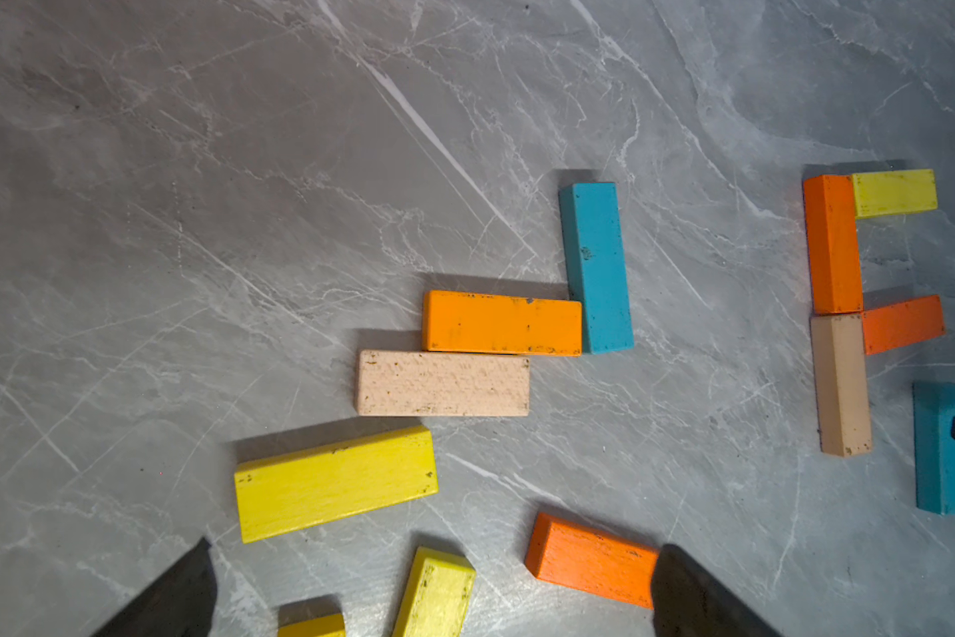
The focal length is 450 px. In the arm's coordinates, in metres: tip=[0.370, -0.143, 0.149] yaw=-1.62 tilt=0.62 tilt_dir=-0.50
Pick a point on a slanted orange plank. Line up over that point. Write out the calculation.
Slanted orange plank: at (591, 569)
Going straight down, the gripper lands at: (362, 458)
Error right in the image: about 0.122 m
Error up in the image: about -0.062 m
Image right, in the arm's axes = (cos(yaw), sin(yaw)) = (cos(-1.62), sin(-1.62)) = (-0.049, -0.999)
Image up, in the arm's axes = (-sin(yaw), cos(yaw)) = (0.999, -0.049)
Move = error right * image right + error up * image up = 0.122 * (-0.049, -0.999) + (-0.062) * (0.999, -0.049) = (-0.068, -0.119) m
Goal = tip + move = (0.370, -0.143) + (-0.068, -0.119) = (0.302, -0.262) m
Length of the move = sqrt((-0.068)^2 + (-0.119)^2) = 0.137 m
Lined up to begin with (within 0.02 m)? 0.137 >= 0.02, so no
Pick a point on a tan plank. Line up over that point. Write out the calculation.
Tan plank: at (442, 383)
Going straight down, the gripper lands at: (362, 458)
Error right in the image: about 0.039 m
Error up in the image: about 0.031 m
Image right, in the arm's axes = (cos(yaw), sin(yaw)) = (cos(-1.62), sin(-1.62)) = (-0.049, -0.999)
Image up, in the arm's axes = (-sin(yaw), cos(yaw)) = (0.999, -0.049)
Move = error right * image right + error up * image up = 0.039 * (-0.049, -0.999) + 0.031 * (0.999, -0.049) = (0.029, -0.040) m
Goal = tip + move = (0.370, -0.143) + (0.029, -0.040) = (0.399, -0.183) m
Length of the move = sqrt(0.029^2 + (-0.040)^2) = 0.049 m
Lined up to begin with (within 0.02 m)? 0.049 >= 0.02, so no
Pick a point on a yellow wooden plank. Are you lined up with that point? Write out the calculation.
Yellow wooden plank: at (895, 192)
Going straight down, the gripper lands at: (362, 458)
Error right in the image: about 0.392 m
Error up in the image: about 0.156 m
Image right, in the arm's axes = (cos(yaw), sin(yaw)) = (cos(-1.62), sin(-1.62)) = (-0.049, -0.999)
Image up, in the arm's axes = (-sin(yaw), cos(yaw)) = (0.999, -0.049)
Move = error right * image right + error up * image up = 0.392 * (-0.049, -0.999) + 0.156 * (0.999, -0.049) = (0.137, -0.399) m
Goal = tip + move = (0.370, -0.143) + (0.137, -0.399) = (0.507, -0.542) m
Length of the move = sqrt(0.137^2 + (-0.399)^2) = 0.422 m
Lined up (within 0.02 m)? 0.422 >= 0.02, so no
